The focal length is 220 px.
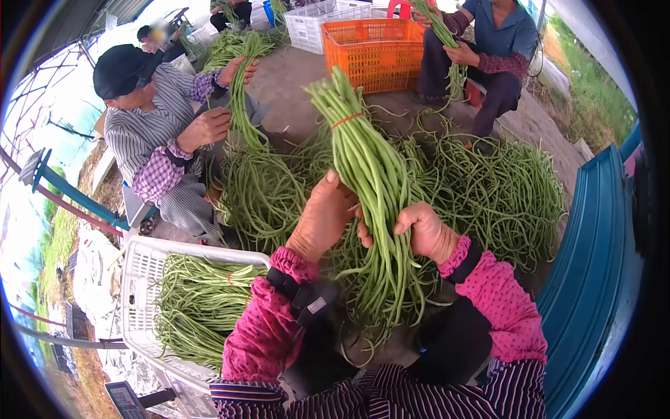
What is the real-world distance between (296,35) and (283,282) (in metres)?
1.702

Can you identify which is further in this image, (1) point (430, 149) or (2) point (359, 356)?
(1) point (430, 149)

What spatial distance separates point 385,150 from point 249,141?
0.540 metres

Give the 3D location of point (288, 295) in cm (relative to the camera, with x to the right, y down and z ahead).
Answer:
(-4.5, 12.3, 26.9)

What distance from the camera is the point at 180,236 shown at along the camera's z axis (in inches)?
34.36

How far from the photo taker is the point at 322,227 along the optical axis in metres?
0.294

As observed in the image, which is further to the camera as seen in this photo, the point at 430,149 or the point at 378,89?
the point at 378,89

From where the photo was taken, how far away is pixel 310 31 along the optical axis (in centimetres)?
112.5

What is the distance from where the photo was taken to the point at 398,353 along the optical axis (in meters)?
0.573

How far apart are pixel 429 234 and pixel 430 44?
901mm

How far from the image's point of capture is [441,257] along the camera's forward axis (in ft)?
0.907

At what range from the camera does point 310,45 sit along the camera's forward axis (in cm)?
124.2

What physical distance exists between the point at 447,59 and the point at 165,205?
4.085 feet

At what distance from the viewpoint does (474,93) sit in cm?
83.9

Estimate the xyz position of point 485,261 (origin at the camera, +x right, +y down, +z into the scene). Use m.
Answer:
(0.236, 0.083, 0.235)

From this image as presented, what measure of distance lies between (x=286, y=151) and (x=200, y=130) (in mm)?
560

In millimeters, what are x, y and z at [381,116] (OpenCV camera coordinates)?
(289, -427, 957)

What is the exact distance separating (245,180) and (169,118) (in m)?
0.363

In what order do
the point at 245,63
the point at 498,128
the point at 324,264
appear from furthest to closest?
the point at 498,128 > the point at 324,264 > the point at 245,63

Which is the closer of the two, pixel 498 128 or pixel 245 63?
pixel 245 63

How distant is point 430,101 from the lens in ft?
3.041

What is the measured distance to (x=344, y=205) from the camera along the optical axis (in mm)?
335

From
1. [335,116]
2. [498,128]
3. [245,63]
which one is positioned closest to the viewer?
[335,116]
